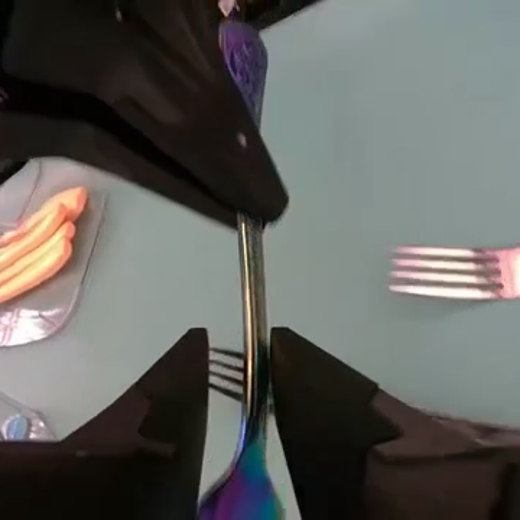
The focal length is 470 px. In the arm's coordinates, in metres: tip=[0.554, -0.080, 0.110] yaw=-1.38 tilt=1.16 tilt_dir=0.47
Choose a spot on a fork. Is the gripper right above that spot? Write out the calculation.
Fork: at (509, 273)
Spot straight below the gripper: (375, 475)
Gap right in the picture ≈ 0.073 m
Gap up in the picture ≈ 0.062 m
Picture right, in the arm's axes = (cos(yaw), sin(yaw)) = (cos(-1.38), sin(-1.38)) = (0.190, -0.982)
Picture up, in the arm's axes = (-sin(yaw), cos(yaw)) = (0.982, 0.190)
Move = gap right · picture right + gap up · picture up = 0.073 · (0.190, -0.982) + 0.062 · (0.982, 0.190) = (0.075, -0.060) m
New position = tip + move = (0.554, -0.080) + (0.075, -0.060) = (0.629, -0.140) m
Length of the move = √(0.075² + (-0.060)²) = 0.096 m
Lined up (within 0.02 m)? 0.096 ≥ 0.02, so no
